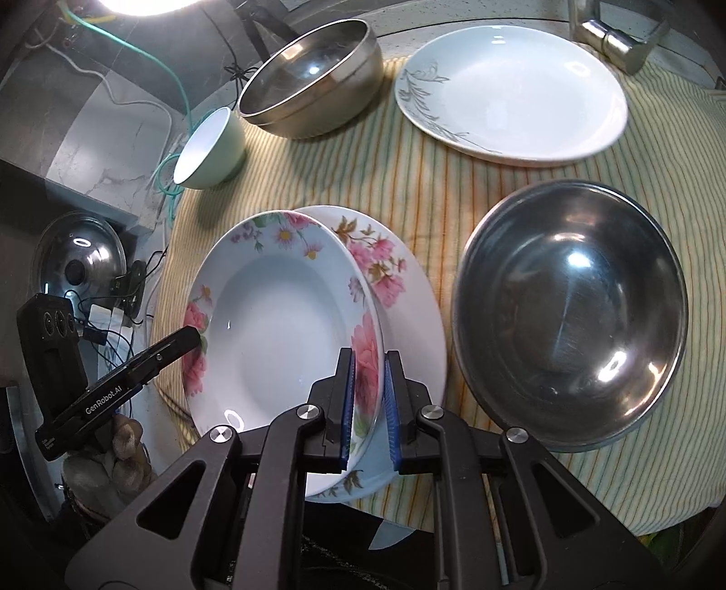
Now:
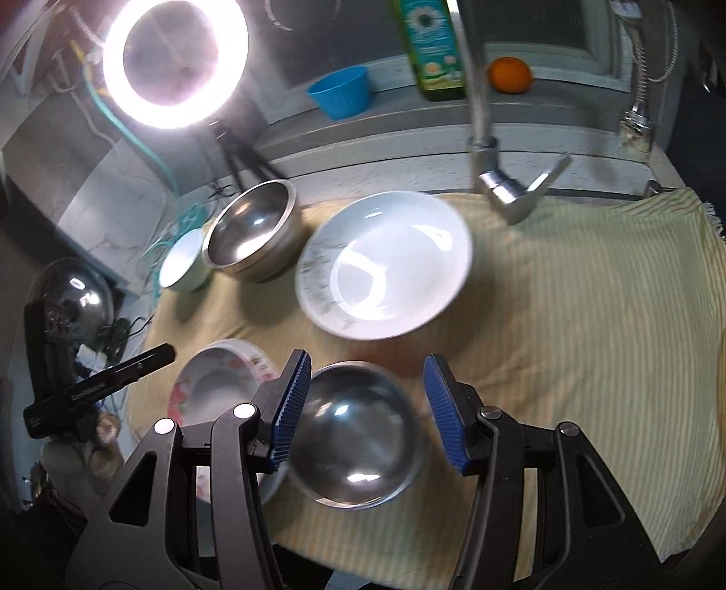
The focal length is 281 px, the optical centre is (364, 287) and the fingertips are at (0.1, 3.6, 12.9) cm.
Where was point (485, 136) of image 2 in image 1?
out of view
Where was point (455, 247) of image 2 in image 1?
[596, 80]
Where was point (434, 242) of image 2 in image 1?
[573, 74]
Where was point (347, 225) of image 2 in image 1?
[444, 58]
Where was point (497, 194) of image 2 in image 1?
[611, 41]
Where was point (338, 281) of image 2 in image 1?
[452, 114]
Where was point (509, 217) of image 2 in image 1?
[626, 66]
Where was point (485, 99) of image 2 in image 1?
out of view
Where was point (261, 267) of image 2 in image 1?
[327, 108]
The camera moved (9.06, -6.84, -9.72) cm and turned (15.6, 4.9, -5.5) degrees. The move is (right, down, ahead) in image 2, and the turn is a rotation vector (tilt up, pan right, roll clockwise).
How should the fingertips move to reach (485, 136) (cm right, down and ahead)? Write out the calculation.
Same point in image 1: out of view, so can't triangulate
Depth ≈ 24.3 cm
Right of the camera ≈ 12.7 cm
Down from the camera ≈ -15.9 cm
From the fingertips = (right, down, depth) − fingertips = (12.7, -15.9, 24.3) − (0.1, 3.6, 12.9) = (12.6, -19.5, 11.4) cm
Between the fingers? no
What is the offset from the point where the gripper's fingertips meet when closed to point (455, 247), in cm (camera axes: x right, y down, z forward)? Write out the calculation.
Same point in image 1: (596, 80)
Lens distortion: too large to triangulate
Depth ≈ 25.5 cm
Right of the camera ≈ 8.6 cm
Down from the camera ≈ -3.9 cm
From the fingertips = (right, down, depth) − fingertips = (8.6, -3.9, 25.5) − (0.1, 3.6, 12.9) = (8.5, -7.5, 12.6) cm
Between the fingers? no
